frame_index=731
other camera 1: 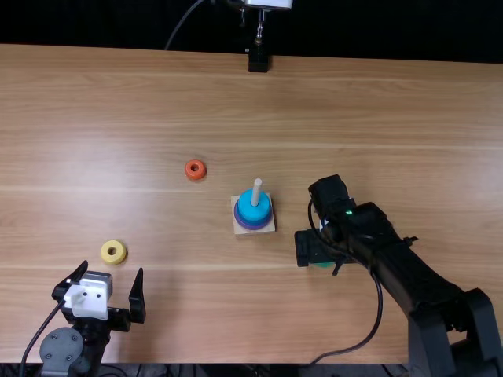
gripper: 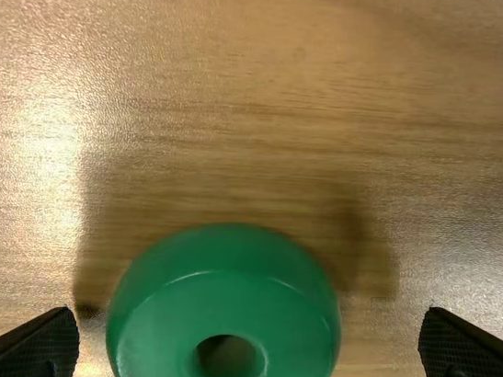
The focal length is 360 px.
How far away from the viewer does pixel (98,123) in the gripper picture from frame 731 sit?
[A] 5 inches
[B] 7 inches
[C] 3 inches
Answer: [C]
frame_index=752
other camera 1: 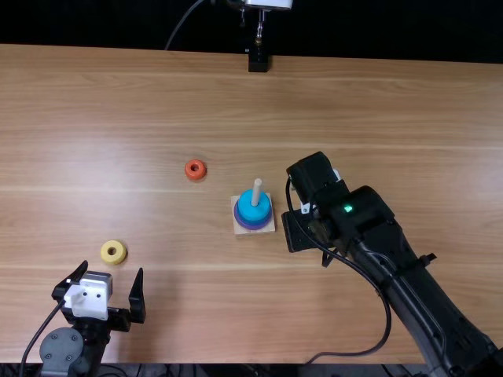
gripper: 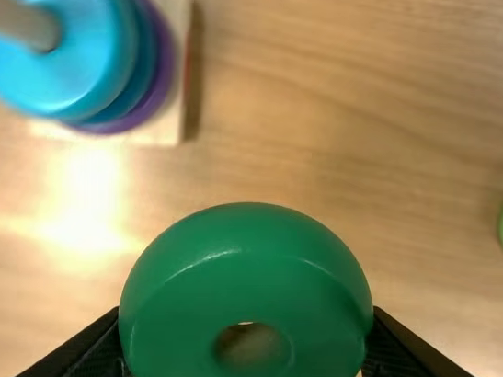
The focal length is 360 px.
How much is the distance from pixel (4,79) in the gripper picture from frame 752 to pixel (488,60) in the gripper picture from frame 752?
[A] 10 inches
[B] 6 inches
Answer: [A]
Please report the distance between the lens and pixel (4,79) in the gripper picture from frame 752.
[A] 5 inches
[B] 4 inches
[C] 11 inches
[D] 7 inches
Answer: [A]
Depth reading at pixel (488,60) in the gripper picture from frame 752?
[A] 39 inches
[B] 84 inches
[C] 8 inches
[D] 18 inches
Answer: [C]
